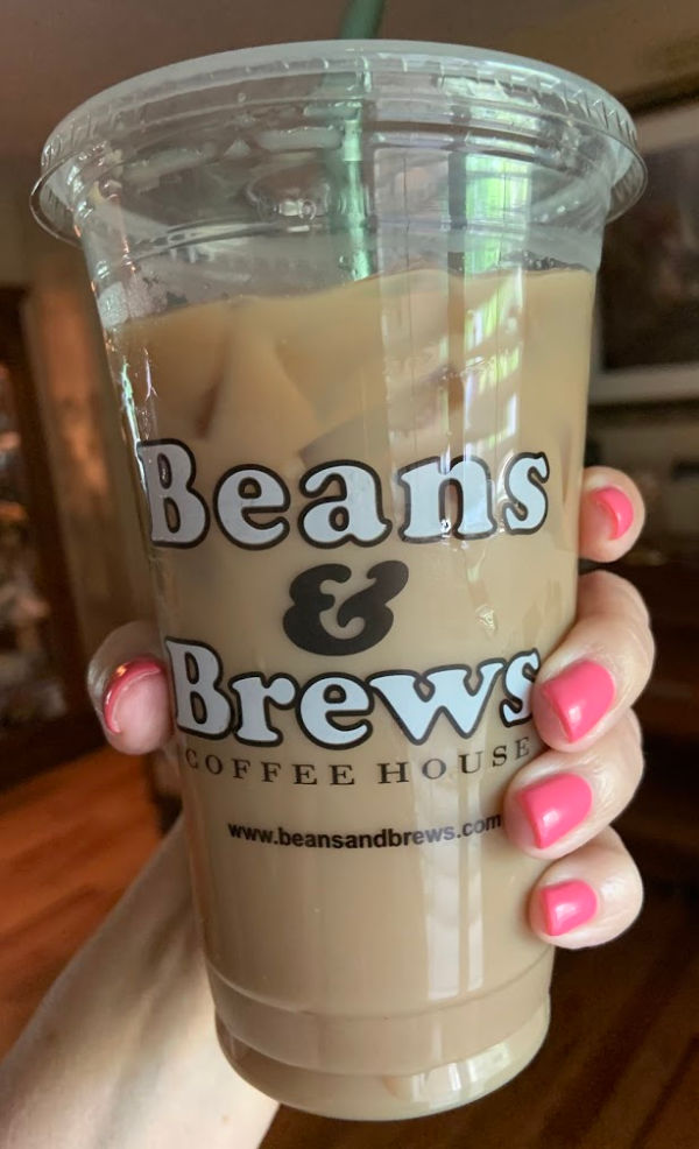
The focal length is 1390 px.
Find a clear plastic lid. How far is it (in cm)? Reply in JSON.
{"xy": [336, 78], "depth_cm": 21.6}
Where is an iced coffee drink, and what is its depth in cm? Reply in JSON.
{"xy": [355, 516], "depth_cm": 22.0}
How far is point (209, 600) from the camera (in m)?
0.235
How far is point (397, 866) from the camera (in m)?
0.234
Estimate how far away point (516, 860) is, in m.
0.244
